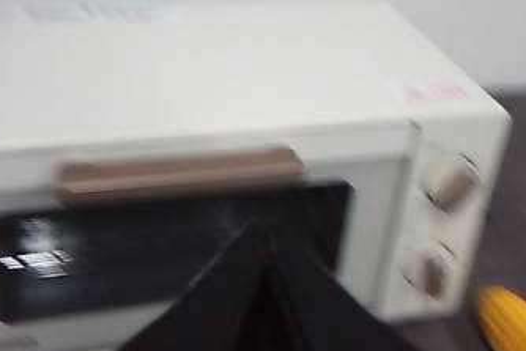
Query: how far left-right is the oven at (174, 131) relative to the hand
In cm, please.
Result: Left: 5.1 centimetres.
